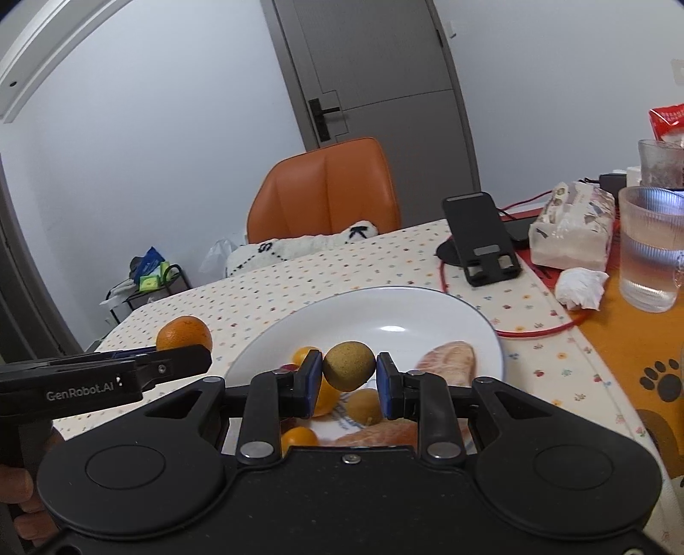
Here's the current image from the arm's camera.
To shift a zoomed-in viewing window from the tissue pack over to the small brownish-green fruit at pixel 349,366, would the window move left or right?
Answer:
left
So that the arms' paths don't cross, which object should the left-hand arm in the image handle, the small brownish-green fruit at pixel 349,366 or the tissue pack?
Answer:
the small brownish-green fruit
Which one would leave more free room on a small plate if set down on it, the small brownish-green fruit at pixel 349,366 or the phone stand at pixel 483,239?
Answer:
the small brownish-green fruit
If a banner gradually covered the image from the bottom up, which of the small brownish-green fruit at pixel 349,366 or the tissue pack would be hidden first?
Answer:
the small brownish-green fruit
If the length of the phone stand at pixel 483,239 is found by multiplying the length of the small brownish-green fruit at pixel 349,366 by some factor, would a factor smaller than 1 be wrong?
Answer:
yes
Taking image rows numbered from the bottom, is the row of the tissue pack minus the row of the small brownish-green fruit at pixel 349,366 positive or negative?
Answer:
positive
